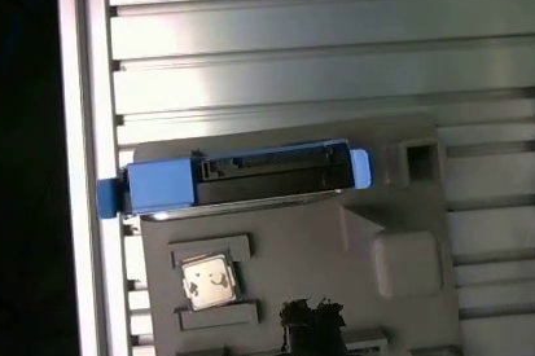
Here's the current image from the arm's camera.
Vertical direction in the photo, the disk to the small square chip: down.
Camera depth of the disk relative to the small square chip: closer.
